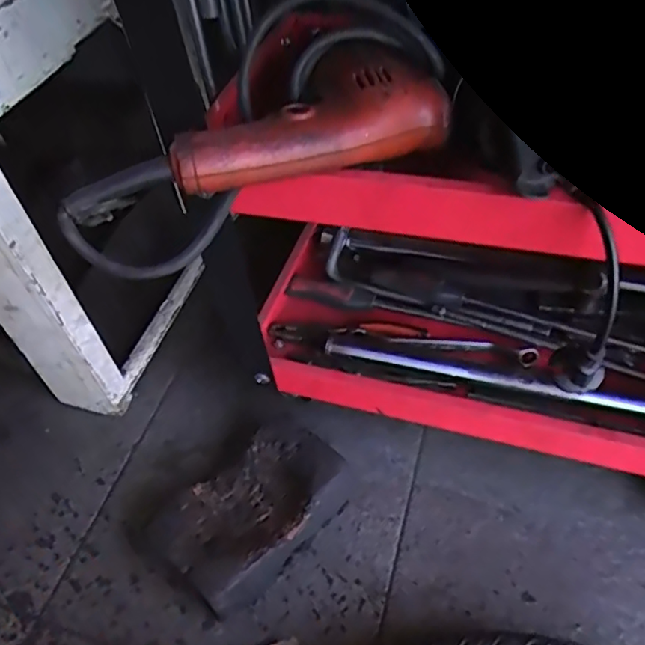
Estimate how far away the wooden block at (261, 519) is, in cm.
55.8
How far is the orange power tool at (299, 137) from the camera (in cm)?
38.4
